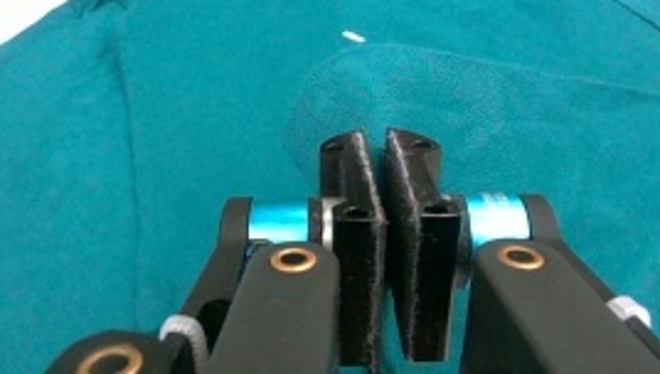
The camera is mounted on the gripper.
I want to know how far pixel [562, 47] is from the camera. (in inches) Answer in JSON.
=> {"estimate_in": 11.2}
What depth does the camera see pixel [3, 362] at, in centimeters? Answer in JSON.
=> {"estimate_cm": 20.7}
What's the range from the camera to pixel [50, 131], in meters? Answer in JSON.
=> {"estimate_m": 0.294}
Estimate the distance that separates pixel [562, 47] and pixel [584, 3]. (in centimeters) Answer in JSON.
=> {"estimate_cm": 4.2}
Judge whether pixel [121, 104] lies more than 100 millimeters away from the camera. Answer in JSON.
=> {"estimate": true}
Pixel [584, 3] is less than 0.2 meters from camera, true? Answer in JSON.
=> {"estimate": false}
